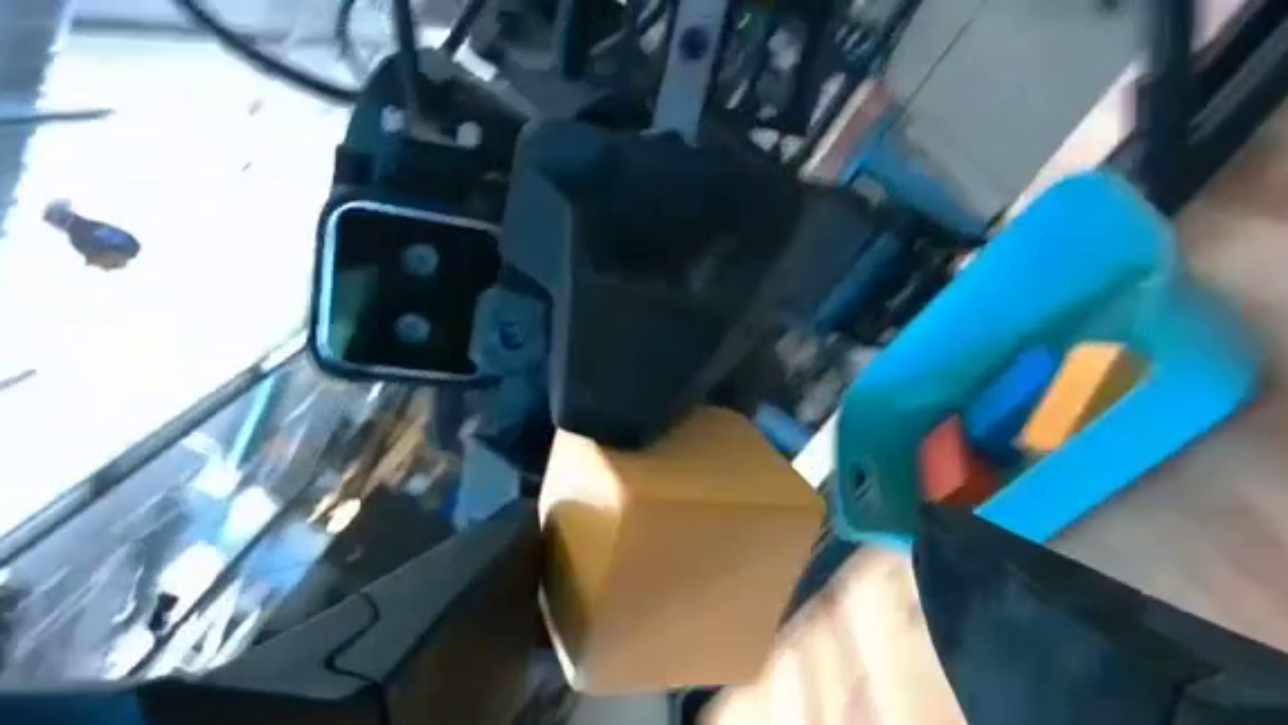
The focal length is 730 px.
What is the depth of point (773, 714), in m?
0.500
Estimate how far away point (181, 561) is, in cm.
396.5
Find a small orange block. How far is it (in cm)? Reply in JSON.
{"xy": [1099, 372], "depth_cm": 34.9}
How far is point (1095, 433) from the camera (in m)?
0.310
